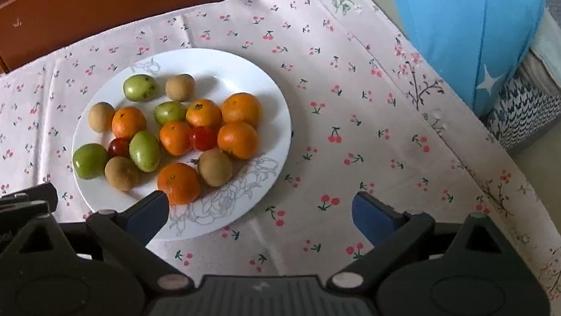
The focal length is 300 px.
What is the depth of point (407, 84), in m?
0.225
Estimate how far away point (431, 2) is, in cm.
17.3
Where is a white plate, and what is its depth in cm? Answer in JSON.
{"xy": [220, 73], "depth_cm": 30.2}
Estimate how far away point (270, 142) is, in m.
0.248
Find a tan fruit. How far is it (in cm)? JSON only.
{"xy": [214, 163], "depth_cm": 21.8}
